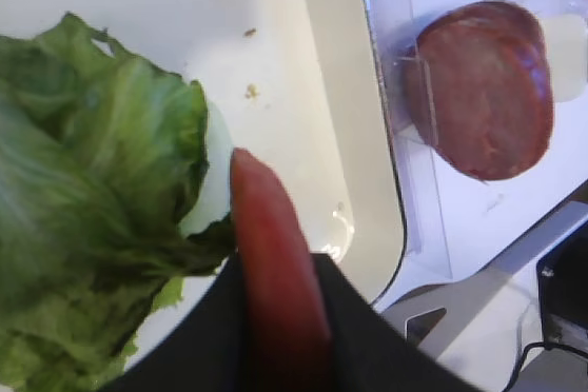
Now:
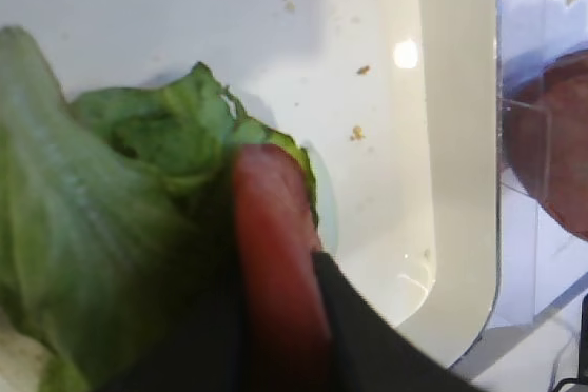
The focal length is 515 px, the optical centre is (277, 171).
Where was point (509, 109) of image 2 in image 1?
[395, 63]
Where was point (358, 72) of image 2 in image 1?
[245, 34]
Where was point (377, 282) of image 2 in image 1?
hidden
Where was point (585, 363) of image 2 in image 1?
[548, 327]
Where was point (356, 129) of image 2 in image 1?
[251, 87]
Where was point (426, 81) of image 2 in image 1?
[315, 43]
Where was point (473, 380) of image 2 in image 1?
[439, 357]
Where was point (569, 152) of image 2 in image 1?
[446, 96]
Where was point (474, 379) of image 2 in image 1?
[442, 351]
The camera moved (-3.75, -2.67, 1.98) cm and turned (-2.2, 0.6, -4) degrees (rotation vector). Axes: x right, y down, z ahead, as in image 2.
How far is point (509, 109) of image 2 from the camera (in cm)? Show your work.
Same point in image 1: (395, 63)
Lens distortion: small
Corrected for the turn = (395, 63) rotated by (2.2, -0.6, 4) degrees = (398, 51)
Disparity in x = 398 − 509 = -111 px
Pixels from centre = 398 − 277 = 121 px
Depth = (focal length × move right − pixels from centre × move ahead) / disparity = (515 × (-3.75) − 121 × 1.98) / (-111) = (-1931.25 − 239.58) / (-111) = -2170.83 / (-111) = 19.6 cm
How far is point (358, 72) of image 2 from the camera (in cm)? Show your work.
Same point in image 1: (245, 34)
Lens distortion: small
Corrected for the turn = (245, 34) rotated by (2.2, -0.6, 4) degrees = (250, 10)
Disparity in x = 250 − 358 = -108 px
Pixels from centre = 250 − 277 = -27 px
Depth = (focal length × move right − pixels from centre × move ahead) / disparity = (515 × (-3.75) − (-27) × 1.98) / (-108) = (-1931.25 − (-53.46)) / (-108) = -1877.79 / (-108) = 17.4 cm
